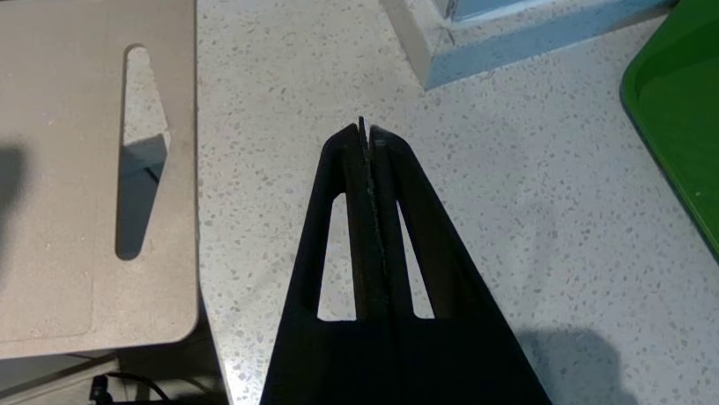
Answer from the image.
Depth of the surface at [20, 168] from the viewer? (Unit: cm) 33.8
From this vantage point, how far off is the surface at [535, 2]? (Unit: cm) 35.6
Where along the depth axis is the surface at [42, 129], counting from the camera? (Unit: cm) 34.7
I'd like the distance from the camera to the surface at [529, 116]. (Unit: cm) 37.0
From this vantage point, how far off is the surface at [606, 302]? (Unit: cm) 33.3
